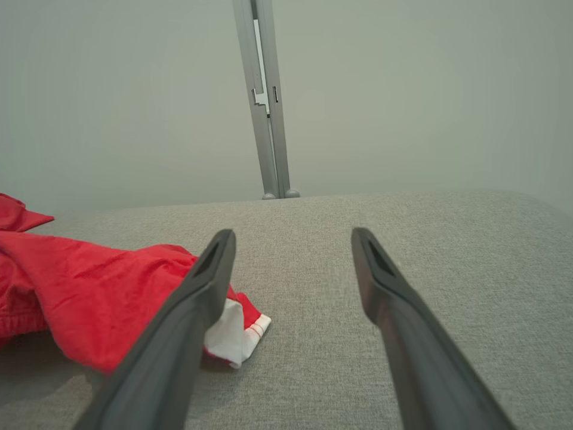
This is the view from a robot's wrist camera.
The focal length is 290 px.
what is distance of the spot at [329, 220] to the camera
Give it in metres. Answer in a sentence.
Seen from the camera, the spot at [329, 220] lies at a depth of 0.364 m.

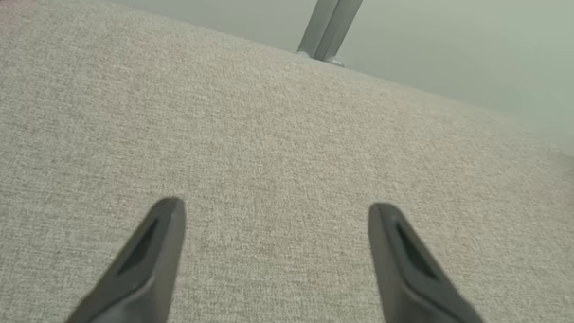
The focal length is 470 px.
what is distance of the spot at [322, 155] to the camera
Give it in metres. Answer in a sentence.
Seen from the camera, the spot at [322, 155] lies at a depth of 0.286 m.

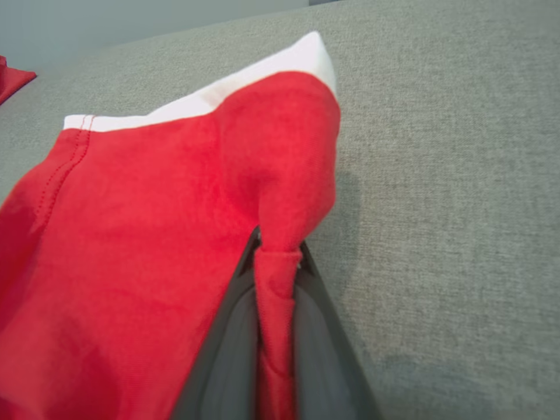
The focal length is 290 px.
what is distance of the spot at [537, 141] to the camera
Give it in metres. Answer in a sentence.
Seen from the camera, the spot at [537, 141] lies at a depth of 0.131 m.

